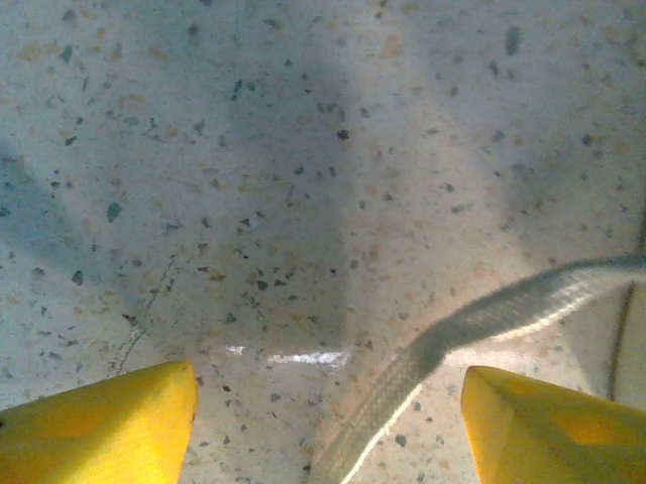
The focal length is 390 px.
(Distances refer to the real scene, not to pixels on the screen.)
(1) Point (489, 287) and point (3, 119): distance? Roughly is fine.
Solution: about 117 millimetres
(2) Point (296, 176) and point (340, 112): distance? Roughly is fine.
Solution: about 17 millimetres
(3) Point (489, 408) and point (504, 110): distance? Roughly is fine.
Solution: about 64 millimetres
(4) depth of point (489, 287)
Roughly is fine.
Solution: about 100 millimetres
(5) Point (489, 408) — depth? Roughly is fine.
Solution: about 79 millimetres
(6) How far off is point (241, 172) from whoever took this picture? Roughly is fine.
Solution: about 88 millimetres
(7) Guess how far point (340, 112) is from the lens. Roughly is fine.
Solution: about 85 millimetres
